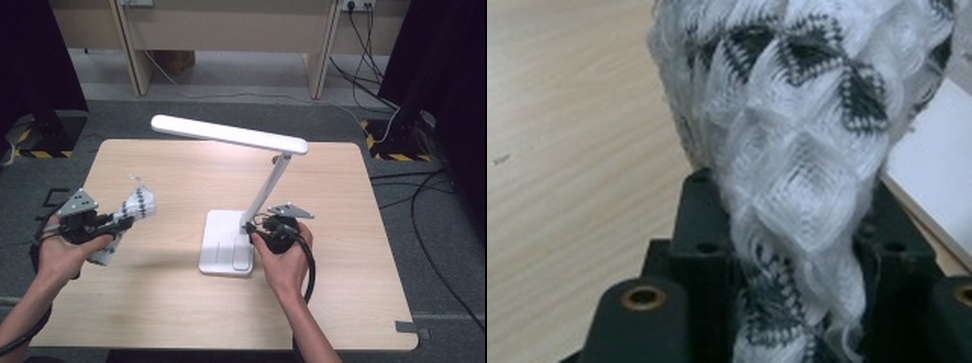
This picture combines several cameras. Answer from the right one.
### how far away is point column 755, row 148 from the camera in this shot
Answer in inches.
3.1in

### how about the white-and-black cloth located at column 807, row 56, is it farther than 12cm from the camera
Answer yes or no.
No

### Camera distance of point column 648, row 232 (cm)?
27.0cm

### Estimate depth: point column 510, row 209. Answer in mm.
274mm

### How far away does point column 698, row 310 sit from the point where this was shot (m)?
0.078m

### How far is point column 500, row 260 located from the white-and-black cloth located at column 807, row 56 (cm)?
21.9cm

